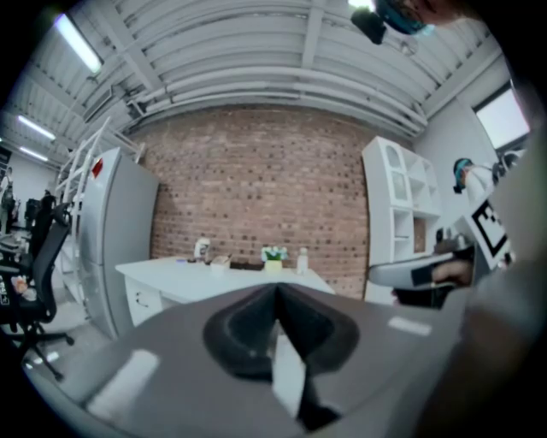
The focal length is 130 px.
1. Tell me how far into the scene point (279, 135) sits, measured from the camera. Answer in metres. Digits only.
1.150
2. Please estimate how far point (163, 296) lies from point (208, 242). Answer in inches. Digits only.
21.4
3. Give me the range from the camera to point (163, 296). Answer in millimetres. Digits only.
383
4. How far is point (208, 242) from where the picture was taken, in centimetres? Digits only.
90.7
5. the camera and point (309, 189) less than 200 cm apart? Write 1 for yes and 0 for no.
1
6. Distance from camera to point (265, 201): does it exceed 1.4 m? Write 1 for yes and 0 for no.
0
